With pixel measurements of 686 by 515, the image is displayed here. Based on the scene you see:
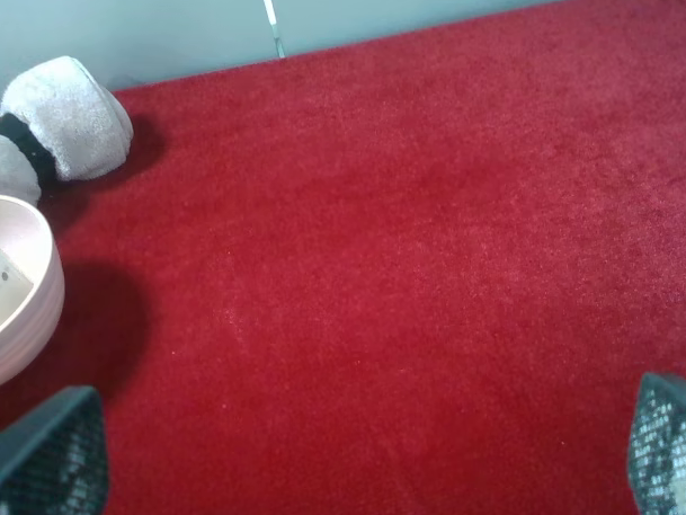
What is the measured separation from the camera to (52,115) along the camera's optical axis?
21.26 inches

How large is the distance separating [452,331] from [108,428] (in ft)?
0.736

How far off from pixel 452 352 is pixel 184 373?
0.174 meters

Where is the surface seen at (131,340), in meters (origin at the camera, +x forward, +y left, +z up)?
(0.474, 0.145, -0.057)

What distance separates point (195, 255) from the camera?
51.5 centimetres

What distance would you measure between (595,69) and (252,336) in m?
0.370

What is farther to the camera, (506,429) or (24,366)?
(24,366)

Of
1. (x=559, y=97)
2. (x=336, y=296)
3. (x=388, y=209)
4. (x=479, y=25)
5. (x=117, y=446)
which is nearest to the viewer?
(x=117, y=446)

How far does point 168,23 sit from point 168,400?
0.398 m

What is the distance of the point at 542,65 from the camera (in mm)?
599

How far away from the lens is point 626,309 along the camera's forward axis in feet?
1.423

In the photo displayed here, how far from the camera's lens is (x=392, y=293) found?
0.467 meters

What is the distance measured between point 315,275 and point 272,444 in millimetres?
126

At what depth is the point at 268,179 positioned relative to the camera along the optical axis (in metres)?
0.556

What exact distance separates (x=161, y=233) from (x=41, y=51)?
0.931 ft

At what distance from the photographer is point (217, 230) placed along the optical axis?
0.527 metres

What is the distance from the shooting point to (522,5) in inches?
27.34

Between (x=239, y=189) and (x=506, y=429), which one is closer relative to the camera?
(x=506, y=429)

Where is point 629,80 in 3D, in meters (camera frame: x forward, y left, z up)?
(0.572, -0.237, 0.146)

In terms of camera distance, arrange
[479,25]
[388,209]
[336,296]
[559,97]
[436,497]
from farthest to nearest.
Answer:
[479,25] → [559,97] → [388,209] → [336,296] → [436,497]

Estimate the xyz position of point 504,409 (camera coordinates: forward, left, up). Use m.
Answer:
(0.403, -0.094, -0.089)

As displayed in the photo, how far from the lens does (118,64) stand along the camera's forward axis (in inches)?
27.55

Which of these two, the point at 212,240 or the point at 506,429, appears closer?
the point at 506,429
